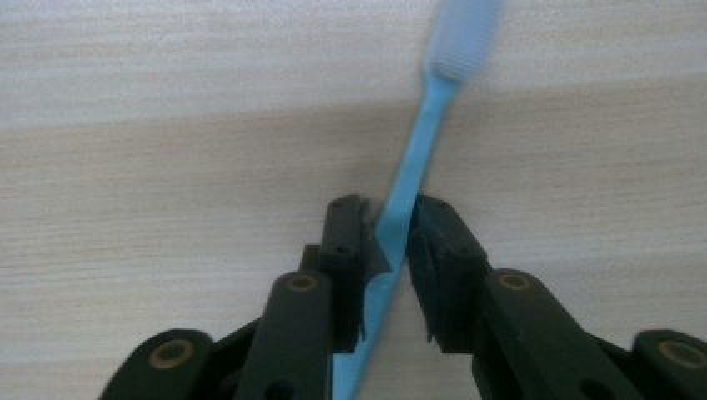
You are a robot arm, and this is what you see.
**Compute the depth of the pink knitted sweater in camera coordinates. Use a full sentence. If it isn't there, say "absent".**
absent

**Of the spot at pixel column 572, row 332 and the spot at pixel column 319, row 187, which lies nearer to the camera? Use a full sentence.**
When the spot at pixel column 572, row 332 and the spot at pixel column 319, row 187 are compared by distance to the camera, the closer is the spot at pixel column 572, row 332.

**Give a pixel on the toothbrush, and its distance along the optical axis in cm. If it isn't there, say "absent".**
column 422, row 142, 10.3 cm

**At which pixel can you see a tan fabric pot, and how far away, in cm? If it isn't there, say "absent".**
absent

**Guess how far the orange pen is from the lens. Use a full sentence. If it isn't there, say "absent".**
absent

